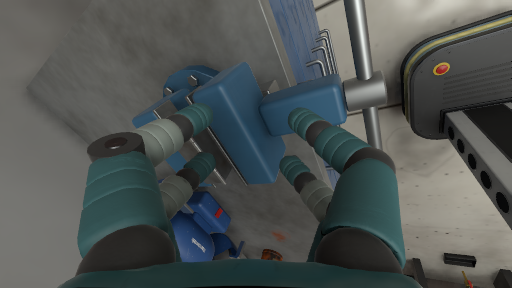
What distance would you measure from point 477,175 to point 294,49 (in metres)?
0.764

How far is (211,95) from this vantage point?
0.153m

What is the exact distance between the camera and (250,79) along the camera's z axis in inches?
7.33

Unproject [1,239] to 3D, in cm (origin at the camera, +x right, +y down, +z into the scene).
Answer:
(-61.4, 23.0, 45.0)

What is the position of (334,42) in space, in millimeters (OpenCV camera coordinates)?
(412, -533, 979)

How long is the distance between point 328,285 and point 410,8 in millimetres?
1194

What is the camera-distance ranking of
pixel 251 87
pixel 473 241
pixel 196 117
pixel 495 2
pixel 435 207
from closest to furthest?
pixel 196 117, pixel 251 87, pixel 495 2, pixel 435 207, pixel 473 241

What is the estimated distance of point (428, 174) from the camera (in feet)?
4.210

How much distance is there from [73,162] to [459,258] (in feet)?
9.116

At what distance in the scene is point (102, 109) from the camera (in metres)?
0.462

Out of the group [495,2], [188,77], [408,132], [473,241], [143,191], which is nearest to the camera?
[143,191]

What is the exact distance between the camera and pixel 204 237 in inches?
20.56

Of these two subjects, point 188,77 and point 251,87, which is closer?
point 251,87

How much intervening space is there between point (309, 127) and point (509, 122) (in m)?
1.002

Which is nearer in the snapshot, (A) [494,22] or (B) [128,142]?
(B) [128,142]

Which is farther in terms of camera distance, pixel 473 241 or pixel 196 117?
pixel 473 241

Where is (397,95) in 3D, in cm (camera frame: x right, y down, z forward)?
(78.9, -27.1, 104.1)

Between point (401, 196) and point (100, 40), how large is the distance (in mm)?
1928

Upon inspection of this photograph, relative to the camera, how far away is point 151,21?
278 mm

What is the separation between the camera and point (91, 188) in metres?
0.053

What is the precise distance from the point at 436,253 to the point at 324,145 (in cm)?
259.8

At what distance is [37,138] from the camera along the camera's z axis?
0.523 meters

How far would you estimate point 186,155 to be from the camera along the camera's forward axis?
195 mm
